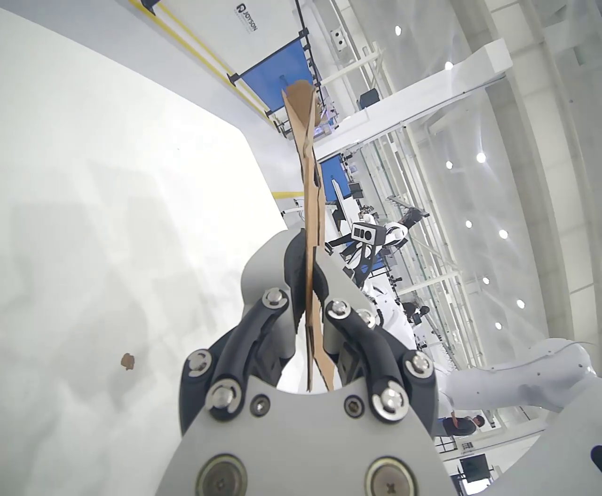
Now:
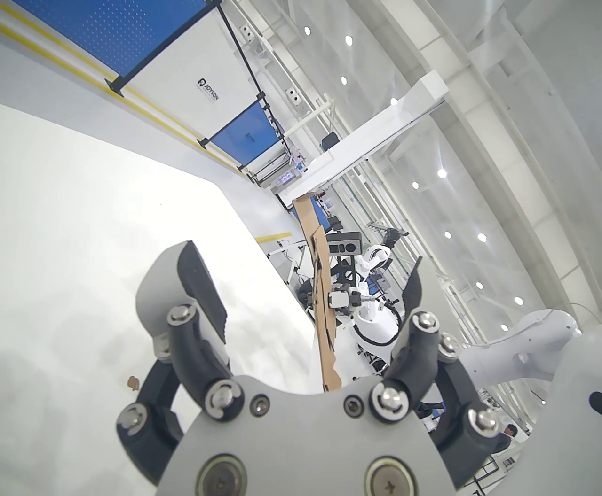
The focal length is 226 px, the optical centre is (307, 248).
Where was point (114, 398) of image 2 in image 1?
[107, 378]
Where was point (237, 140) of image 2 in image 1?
[269, 81]
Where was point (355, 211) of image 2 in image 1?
[379, 181]
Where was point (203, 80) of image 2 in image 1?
[243, 5]
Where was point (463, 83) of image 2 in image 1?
[529, 61]
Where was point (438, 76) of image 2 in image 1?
[504, 47]
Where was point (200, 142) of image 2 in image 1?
[230, 77]
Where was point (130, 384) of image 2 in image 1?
[124, 363]
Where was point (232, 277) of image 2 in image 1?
[246, 242]
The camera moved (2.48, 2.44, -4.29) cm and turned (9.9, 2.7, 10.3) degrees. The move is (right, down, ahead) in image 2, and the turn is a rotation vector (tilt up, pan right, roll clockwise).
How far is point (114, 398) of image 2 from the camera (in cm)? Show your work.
Match in image 1: (107, 378)
Lens distortion: too large to triangulate
Depth by eye: about 17.2 cm
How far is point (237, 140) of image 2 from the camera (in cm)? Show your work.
Match in image 1: (269, 81)
Lens distortion: small
With the camera's turn undone = (269, 81) rotated by (-9.9, -2.7, -10.3) degrees = (239, 143)
Parallax in y = 143 - 140 = 3 px, too small to triangulate
Depth by eye: about 352.2 cm
